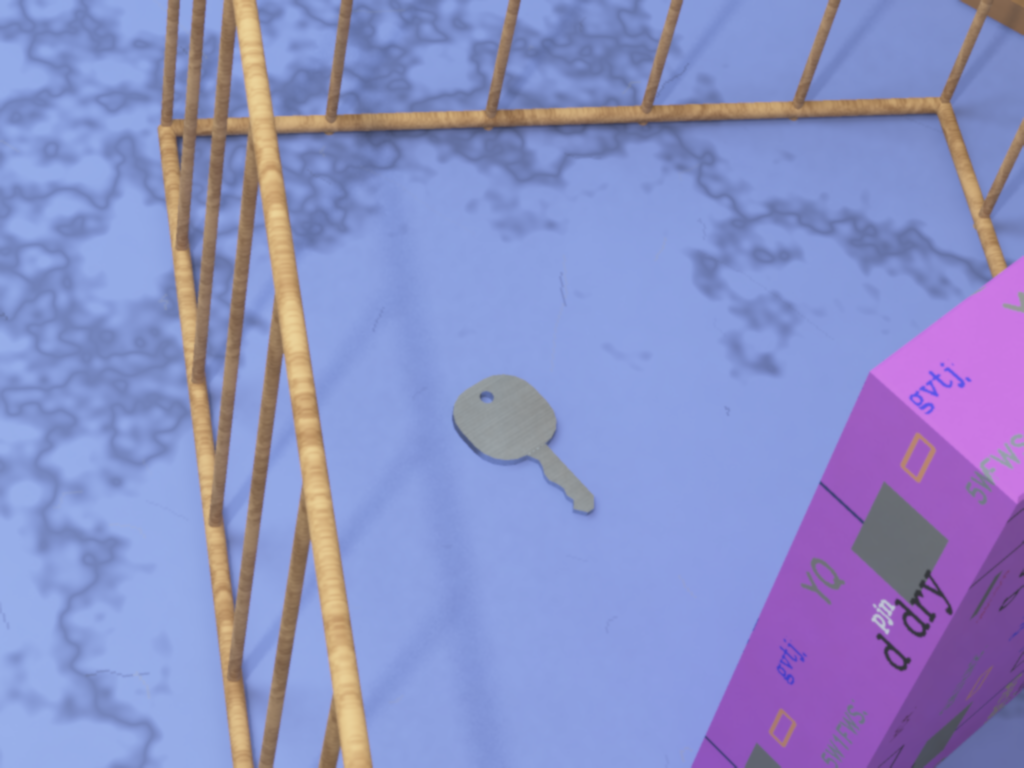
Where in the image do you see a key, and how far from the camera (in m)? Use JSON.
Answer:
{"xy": [516, 432], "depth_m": 0.705}

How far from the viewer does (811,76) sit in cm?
77.6

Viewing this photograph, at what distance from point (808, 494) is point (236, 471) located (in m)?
0.158

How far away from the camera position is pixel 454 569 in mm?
680

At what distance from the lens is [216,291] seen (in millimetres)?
721

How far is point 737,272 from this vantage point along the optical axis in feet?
2.473

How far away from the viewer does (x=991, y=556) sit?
1.690ft

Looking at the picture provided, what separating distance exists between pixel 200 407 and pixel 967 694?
21.7 centimetres

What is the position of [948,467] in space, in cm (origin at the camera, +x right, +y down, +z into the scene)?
(8.6, 1.6, 50.6)

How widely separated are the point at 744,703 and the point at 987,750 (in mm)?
94

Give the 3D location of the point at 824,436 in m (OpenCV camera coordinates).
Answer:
(0.088, 0.015, 0.724)

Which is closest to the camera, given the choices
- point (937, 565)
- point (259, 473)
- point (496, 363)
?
point (937, 565)

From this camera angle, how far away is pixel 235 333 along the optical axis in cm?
60.1

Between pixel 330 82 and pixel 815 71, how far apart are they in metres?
0.160

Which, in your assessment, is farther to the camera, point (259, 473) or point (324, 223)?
point (324, 223)

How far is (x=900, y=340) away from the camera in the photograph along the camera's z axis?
748 mm

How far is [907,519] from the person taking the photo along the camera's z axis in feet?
1.724

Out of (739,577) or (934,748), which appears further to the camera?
(739,577)
